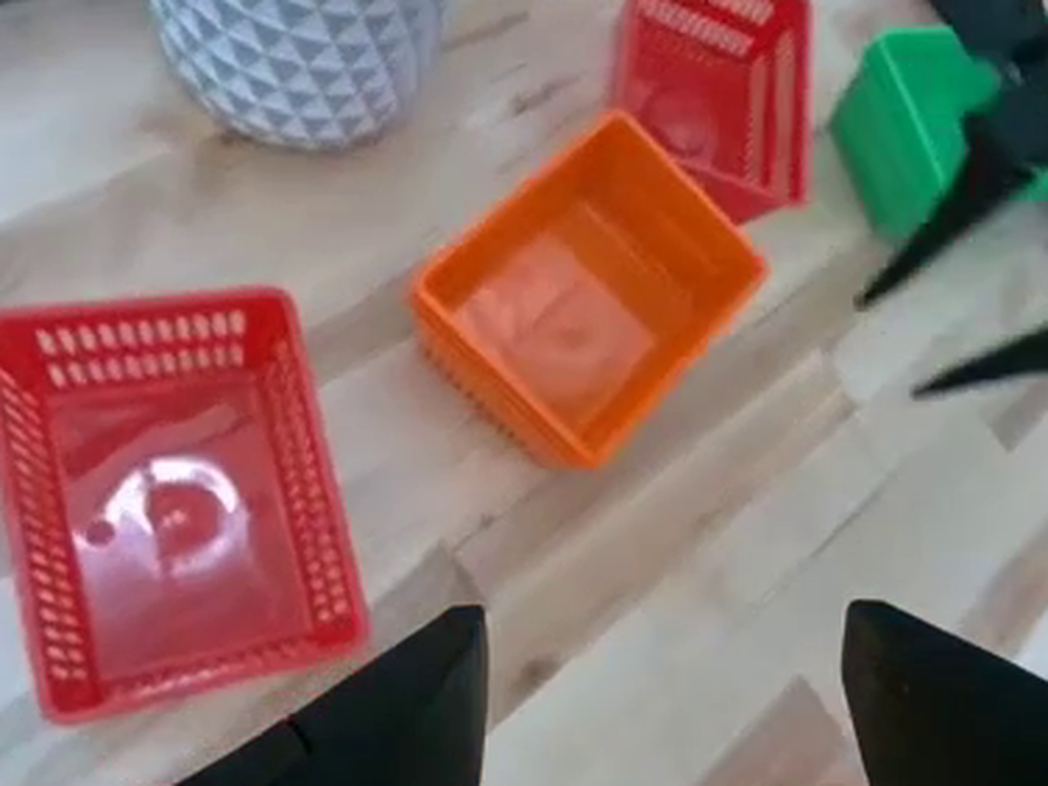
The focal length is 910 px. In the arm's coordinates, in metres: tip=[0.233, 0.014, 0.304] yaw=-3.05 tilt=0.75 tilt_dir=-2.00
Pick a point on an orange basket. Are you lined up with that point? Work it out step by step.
Orange basket: at (583, 294)
Where the gripper would land if it went straight down: (299, 723)
Error right in the picture ≈ 0.128 m
Error up in the picture ≈ 0.225 m
Picture right, in the arm's axes = (cos(yaw), sin(yaw)) = (cos(-3.05), sin(-3.05)) = (-0.996, -0.091)
Picture up, in the arm's axes = (-sin(yaw), cos(yaw)) = (0.091, -0.996)
Move = error right · picture right + error up · picture up = 0.128 · (-0.996, -0.091) + 0.225 · (0.091, -0.996) = (-0.107, -0.236) m
Goal = tip + move = (0.233, 0.014) + (-0.107, -0.236) = (0.126, -0.222) m
Distance to move = √((-0.107)² + (-0.236)²) = 0.259 m
Lined up (within 0.02 m)? 0.259 ≥ 0.02, so no
